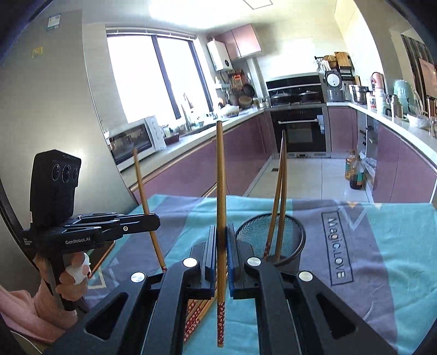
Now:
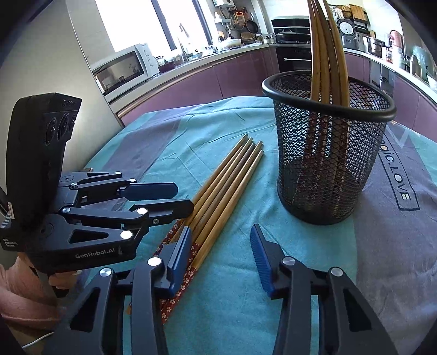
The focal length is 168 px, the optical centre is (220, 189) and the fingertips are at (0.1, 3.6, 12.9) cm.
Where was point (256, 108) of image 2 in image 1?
[242, 212]
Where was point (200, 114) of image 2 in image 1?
[202, 212]
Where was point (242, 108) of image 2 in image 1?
[233, 211]
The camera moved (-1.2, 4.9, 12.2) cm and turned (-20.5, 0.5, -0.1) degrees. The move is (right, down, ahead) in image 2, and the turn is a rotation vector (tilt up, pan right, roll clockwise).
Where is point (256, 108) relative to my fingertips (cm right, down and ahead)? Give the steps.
Match in image 1: (242, 212)
Lens distortion: too large to triangulate
Depth ≈ 24.8 cm
Right of the camera ≈ 5.9 cm
Down from the camera ≈ -13.1 cm
From the fingertips = (right, down, depth) - fingertips = (5.9, -13.1, 24.8) - (0.1, 3.6, 12.9) = (5.8, -16.7, 11.9) cm
Between the fingers? no
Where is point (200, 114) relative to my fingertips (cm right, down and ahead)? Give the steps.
Match in image 1: (202, 212)
Lens distortion: too large to triangulate
Depth ≈ 29.2 cm
Right of the camera ≈ -3.8 cm
Down from the camera ≈ -14.1 cm
From the fingertips = (right, down, depth) - fingertips = (-3.8, -14.1, 29.2) - (0.1, 3.6, 12.9) = (-3.9, -17.7, 16.3) cm
Between the fingers? no
